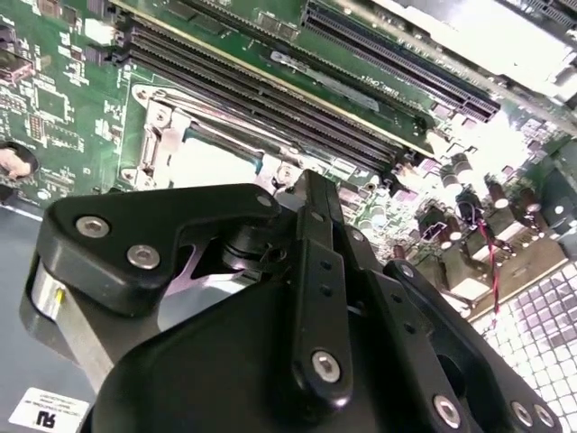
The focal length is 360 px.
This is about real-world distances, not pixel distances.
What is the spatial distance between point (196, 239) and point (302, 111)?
0.317 ft

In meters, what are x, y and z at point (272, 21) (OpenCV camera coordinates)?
(-0.006, -0.079, 0.146)

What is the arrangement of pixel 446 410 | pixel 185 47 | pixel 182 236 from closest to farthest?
pixel 446 410, pixel 182 236, pixel 185 47

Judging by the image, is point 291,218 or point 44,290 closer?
point 44,290

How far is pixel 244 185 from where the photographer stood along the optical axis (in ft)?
0.382

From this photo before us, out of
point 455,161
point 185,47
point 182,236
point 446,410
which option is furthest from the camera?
point 455,161

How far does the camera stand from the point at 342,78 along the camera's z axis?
6.02 inches

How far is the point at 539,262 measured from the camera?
17.5 centimetres

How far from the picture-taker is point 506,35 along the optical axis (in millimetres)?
77

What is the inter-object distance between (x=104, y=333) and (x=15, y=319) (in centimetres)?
17.7

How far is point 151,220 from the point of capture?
0.084 m

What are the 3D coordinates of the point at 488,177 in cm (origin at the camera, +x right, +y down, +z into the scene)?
(10.3, -1.9, 18.1)

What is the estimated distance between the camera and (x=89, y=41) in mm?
163

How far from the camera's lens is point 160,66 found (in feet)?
0.528

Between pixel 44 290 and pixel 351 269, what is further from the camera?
pixel 351 269

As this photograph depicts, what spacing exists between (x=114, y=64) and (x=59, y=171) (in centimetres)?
10.2

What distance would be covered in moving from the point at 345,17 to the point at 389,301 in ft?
0.366

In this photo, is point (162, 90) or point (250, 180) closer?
point (162, 90)

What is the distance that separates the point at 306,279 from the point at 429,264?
159mm

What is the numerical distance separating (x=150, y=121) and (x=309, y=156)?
0.083 meters

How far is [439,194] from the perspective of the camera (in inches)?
7.58

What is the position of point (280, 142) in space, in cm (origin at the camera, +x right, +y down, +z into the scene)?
(-0.3, -3.6, 18.3)

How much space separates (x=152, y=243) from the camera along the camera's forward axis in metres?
0.078
